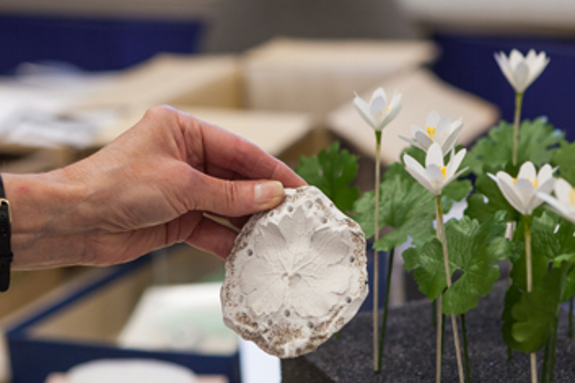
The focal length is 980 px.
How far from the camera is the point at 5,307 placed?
5.09 feet

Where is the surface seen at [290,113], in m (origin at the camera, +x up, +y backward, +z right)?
(0.13, -1.67, 0.01)

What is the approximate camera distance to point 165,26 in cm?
332

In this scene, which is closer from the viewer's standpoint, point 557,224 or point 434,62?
point 557,224

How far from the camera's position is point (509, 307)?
24.2 inches

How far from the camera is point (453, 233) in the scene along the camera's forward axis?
0.66m

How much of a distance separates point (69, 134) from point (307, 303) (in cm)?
81

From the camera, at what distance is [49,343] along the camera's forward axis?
1.14 meters

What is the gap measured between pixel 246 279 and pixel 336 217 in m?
0.08

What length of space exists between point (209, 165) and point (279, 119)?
21.3 inches

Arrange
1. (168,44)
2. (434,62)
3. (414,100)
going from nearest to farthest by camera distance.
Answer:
(414,100) → (434,62) → (168,44)

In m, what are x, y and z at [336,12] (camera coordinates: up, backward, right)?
(0.44, -2.43, 0.12)

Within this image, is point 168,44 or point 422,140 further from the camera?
point 168,44

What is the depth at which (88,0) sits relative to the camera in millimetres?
3362

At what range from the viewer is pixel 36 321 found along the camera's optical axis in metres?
1.26

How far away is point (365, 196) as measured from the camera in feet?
2.57

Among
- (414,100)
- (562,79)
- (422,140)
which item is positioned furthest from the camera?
(562,79)

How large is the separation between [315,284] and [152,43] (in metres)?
2.74

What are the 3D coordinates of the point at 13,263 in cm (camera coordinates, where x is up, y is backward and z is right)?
(-6, -78, -22)

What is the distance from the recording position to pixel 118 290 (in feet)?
4.83

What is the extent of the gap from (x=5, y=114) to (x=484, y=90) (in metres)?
1.20

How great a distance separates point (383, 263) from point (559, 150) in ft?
1.17

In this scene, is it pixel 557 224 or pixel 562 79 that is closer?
pixel 557 224
